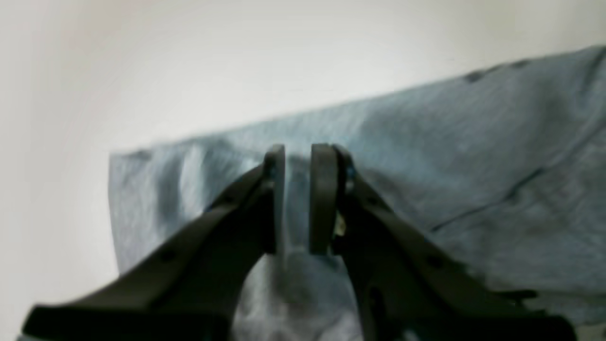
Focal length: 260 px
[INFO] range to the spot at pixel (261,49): 16 cm
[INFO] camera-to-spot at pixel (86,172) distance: 17 cm
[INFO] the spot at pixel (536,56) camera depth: 15 cm
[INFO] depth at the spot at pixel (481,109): 15 cm
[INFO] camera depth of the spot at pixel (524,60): 15 cm
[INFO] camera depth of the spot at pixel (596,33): 15 cm
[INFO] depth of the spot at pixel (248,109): 16 cm
